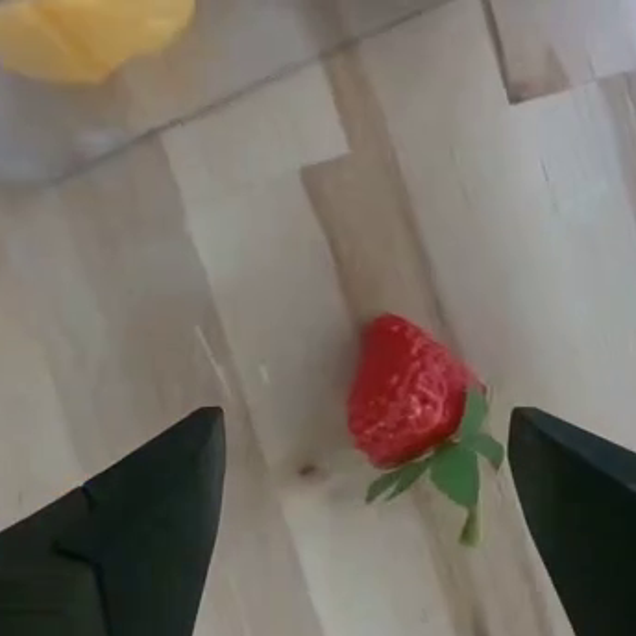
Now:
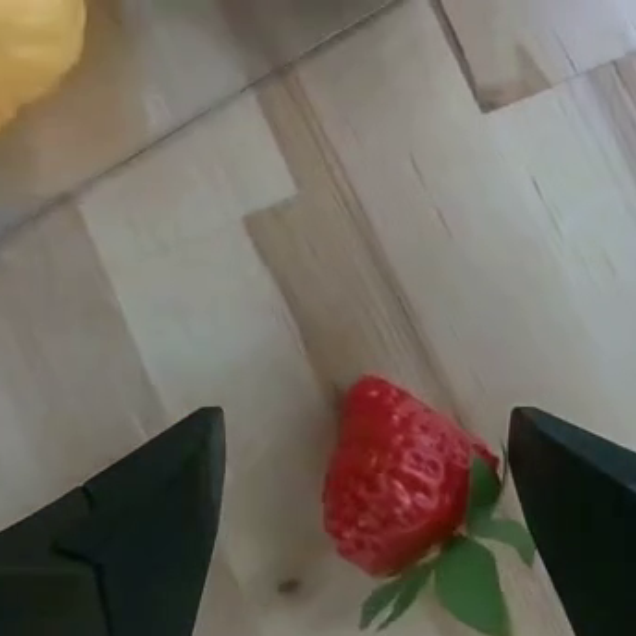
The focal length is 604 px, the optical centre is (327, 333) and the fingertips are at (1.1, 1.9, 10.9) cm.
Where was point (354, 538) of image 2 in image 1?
[372, 435]
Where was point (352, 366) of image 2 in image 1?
[375, 302]
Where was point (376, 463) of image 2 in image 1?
[396, 380]
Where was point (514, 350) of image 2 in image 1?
[506, 305]
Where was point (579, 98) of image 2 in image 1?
[591, 101]
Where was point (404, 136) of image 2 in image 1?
[443, 115]
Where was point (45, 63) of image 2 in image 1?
[164, 31]
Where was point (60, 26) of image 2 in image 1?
[181, 1]
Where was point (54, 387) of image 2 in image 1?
[132, 294]
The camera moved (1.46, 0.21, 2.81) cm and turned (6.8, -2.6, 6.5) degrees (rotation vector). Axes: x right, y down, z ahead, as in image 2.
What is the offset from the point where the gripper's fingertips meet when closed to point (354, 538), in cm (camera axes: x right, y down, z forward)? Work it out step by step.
Match in image 1: (372, 435)
Lens distortion: small
Without the rotation = (372, 435) rotated by (-6.8, 2.6, -6.5) degrees = (417, 504)
Shift in x = 417 - 354 = 63 px
Pixels from centre = 417 - 327 = 90 px
Depth = (focal length * move right - pixels from centre * move ahead) / shift = (604 * 1.46 - 90 * 2.81) / 63 = (881.84 - 252.9) / 63 = 628.94 / 63 = 10.0 cm
Right of the camera = (x - centre x) * depth / focal length = (354 - 327) * 10.0 / 604 = 0.4 cm
Down from the camera = (y - centre y) * depth / focal length = (538 - 333) * 10.0 / 604 = 3.4 cm
From the fingertips = (right, down, depth) - fingertips = (0.4, 3.4, 10.0) - (1.1, 1.9, 10.9) = (-0.7, 1.5, -0.9) cm
Would the fingertips close on that exact spot? maybe
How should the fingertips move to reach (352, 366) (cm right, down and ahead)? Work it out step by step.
Match in image 1: (375, 302)
Lens distortion: small
Without the rotation = (375, 302) rotated by (-6.8, 2.6, -6.5) degrees = (403, 367)
Shift in x = 403 - 352 = 51 px
Pixels from centre = 403 - 327 = 76 px
Depth = (focal length * move right - pixels from centre * move ahead) / shift = (604 * 1.46 - 76 * 2.81) / 51 = (881.84 - 213.56) / 51 = 668.28 / 51 = 13.1 cm
Right of the camera = (x - centre x) * depth / focal length = (352 - 327) * 13.1 / 604 = 0.5 cm
Down from the camera = (y - centre y) * depth / focal length = (366 - 333) * 13.1 / 604 = 0.7 cm
From the fingertips = (right, down, depth) - fingertips = (0.5, 0.7, 13.1) - (1.1, 1.9, 10.9) = (-0.6, -1.2, 2.2) cm
Would the fingertips close on that exact spot? no
